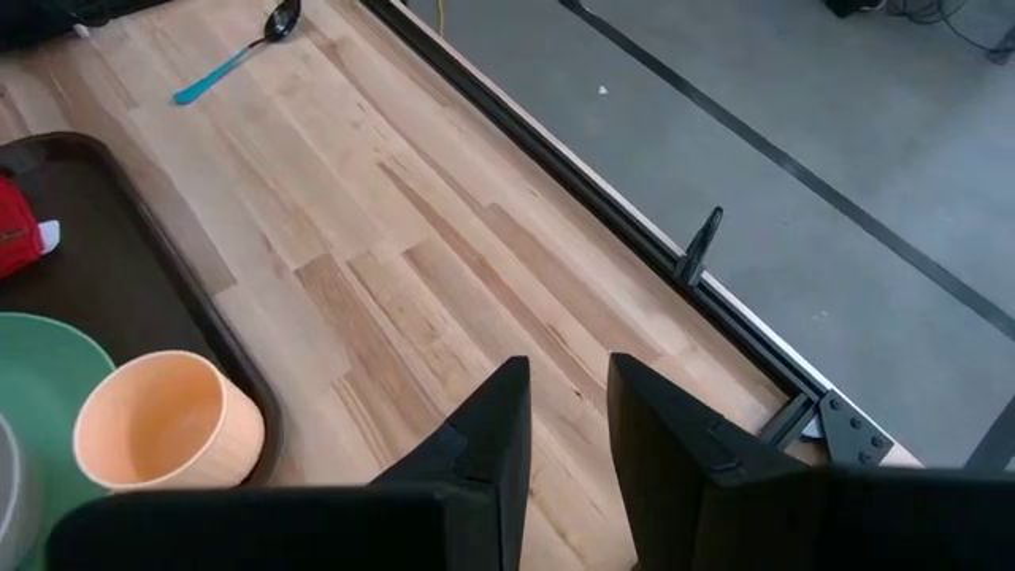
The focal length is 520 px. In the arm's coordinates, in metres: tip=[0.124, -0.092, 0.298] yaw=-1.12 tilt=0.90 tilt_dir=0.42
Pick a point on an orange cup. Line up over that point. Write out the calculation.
Orange cup: pixel (170, 425)
Spot straight below the gripper: (516, 529)
Error right in the picture ≈ -0.251 m
Error up in the picture ≈ 0.063 m
Picture right, in the arm's axes = (cos(yaw), sin(yaw)) = (cos(-1.12), sin(-1.12)) = (0.436, -0.900)
Picture up, in the arm's axes = (-sin(yaw), cos(yaw)) = (0.900, 0.436)
Move = error right × picture right + error up × picture up = -0.251 × (0.436, -0.900) + 0.063 × (0.900, 0.436) = (-0.053, 0.253) m
New position = tip + move = (0.124, -0.092) + (-0.053, 0.253) = (0.071, 0.161) m
Distance to move = √((-0.053)² + 0.253²) = 0.258 m
Lined up to begin with (within 0.02 m)? 0.258 ≥ 0.02, so no
